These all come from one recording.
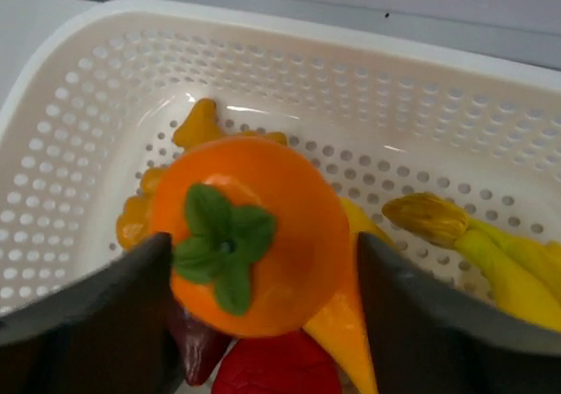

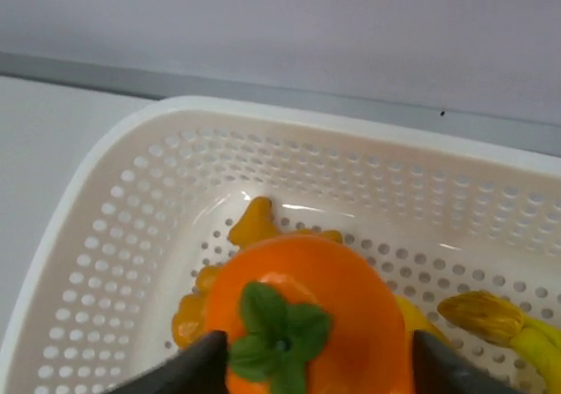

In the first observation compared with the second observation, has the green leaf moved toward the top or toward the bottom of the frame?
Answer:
toward the top
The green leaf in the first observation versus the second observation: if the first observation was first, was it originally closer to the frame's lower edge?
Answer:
no
